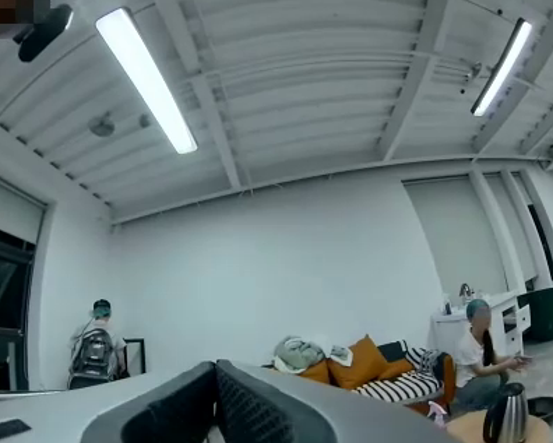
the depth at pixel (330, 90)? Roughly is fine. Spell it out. One hundred ninety-six centimetres.
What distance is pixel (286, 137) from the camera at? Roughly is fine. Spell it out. Two hundred forty-one centimetres.
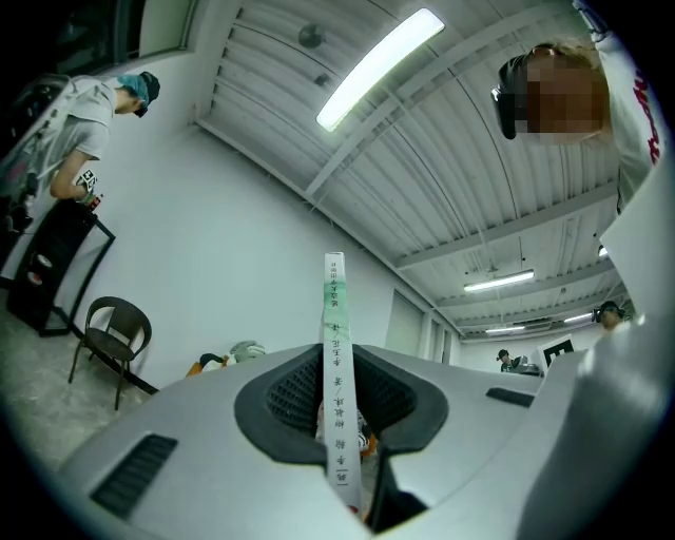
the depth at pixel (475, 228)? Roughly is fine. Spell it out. One hundred seventy-six centimetres.
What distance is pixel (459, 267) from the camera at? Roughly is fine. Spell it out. Two hundred forty-eight centimetres.
